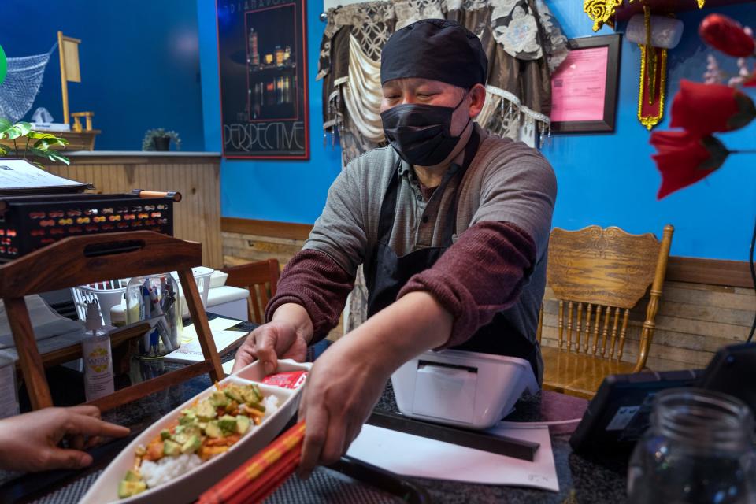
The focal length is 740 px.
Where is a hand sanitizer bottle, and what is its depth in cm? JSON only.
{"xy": [96, 356], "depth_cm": 113.5}
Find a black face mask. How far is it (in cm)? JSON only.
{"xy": [420, 132], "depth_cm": 132.5}
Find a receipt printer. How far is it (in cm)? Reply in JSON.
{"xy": [462, 387], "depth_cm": 100.3}
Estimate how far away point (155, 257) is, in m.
1.125
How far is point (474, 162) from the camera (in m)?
1.349
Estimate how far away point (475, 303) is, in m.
0.967
